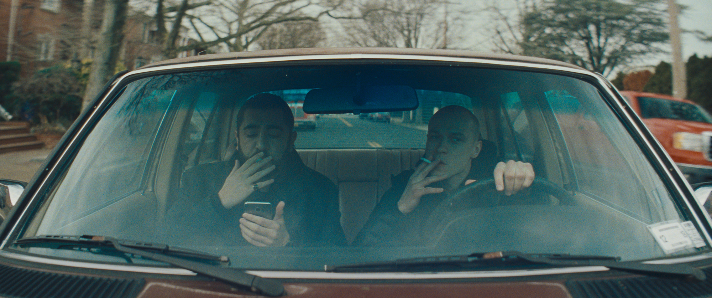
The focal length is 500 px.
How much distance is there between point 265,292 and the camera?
1.17 meters

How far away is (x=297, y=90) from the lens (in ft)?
6.47

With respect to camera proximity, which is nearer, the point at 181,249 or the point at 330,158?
the point at 181,249

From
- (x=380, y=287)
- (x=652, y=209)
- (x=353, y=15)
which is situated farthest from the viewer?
(x=353, y=15)

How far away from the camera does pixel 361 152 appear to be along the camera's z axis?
2488 mm

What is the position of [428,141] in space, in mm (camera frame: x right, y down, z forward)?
(304, -32, 2082)

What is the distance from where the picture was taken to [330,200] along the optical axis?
2.02 metres

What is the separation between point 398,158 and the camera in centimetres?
253

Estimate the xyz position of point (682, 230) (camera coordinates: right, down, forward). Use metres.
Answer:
(0.95, 0.24, 1.44)

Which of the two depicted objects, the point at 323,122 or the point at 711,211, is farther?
the point at 323,122

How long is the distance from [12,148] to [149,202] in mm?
14818

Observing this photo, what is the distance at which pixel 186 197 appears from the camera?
6.23 feet

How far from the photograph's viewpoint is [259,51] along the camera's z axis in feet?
5.60

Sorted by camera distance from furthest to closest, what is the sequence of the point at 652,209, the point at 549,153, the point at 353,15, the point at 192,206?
the point at 353,15
the point at 549,153
the point at 192,206
the point at 652,209

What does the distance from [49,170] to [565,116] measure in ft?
6.27

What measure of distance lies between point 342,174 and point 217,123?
0.63m

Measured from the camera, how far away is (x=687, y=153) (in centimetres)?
760

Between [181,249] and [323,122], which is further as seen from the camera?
[323,122]

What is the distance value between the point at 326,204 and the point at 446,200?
0.47 metres

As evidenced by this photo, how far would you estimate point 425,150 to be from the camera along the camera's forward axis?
217 centimetres

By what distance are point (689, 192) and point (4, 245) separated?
6.57ft

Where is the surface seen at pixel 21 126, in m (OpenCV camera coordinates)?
(-10.47, -0.72, 15.62)

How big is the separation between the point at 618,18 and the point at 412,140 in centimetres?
1870
